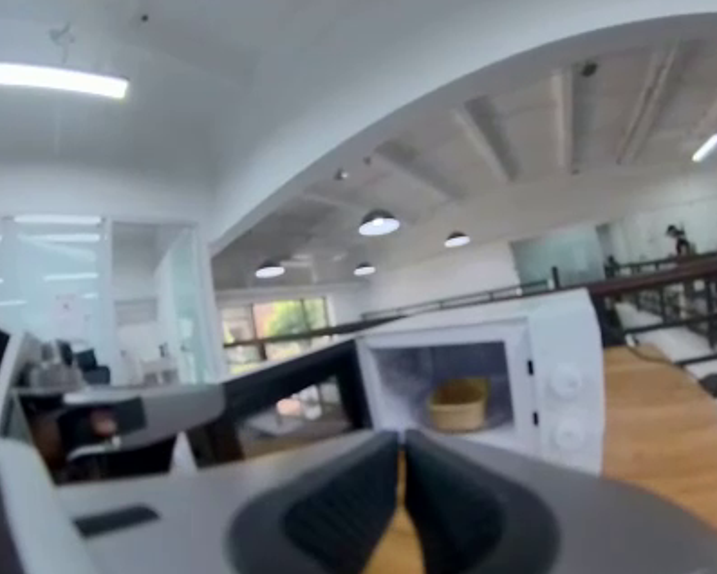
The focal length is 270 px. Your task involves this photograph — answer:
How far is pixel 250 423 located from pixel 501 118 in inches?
180.47

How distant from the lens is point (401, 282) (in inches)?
228.69

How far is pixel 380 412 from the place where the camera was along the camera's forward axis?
0.524m

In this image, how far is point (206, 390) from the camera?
15.1cm

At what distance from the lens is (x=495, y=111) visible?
321.6cm

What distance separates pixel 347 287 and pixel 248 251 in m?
2.239

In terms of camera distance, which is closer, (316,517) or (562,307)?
(316,517)

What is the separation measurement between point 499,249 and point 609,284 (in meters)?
4.312

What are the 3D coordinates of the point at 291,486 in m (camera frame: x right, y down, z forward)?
(-0.020, 0.053, 0.063)

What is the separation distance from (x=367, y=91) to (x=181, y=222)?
248.1 centimetres

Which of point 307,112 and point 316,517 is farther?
point 307,112

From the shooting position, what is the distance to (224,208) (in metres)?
2.818

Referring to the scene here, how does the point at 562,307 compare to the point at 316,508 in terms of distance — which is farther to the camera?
the point at 562,307

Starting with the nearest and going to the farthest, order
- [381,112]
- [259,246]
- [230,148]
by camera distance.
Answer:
[381,112], [230,148], [259,246]

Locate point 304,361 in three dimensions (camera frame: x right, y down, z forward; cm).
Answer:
(-8.7, 11.8, 42.4)

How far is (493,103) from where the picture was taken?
3.095 metres

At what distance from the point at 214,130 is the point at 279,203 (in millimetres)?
1868

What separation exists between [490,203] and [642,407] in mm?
5383

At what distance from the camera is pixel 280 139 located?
6.943 ft

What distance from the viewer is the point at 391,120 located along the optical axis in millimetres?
1451

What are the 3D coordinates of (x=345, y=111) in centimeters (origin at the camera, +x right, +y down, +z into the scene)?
(-10.7, -114.4, 162.6)

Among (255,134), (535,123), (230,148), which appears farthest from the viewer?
(535,123)

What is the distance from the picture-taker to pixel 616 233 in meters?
3.526
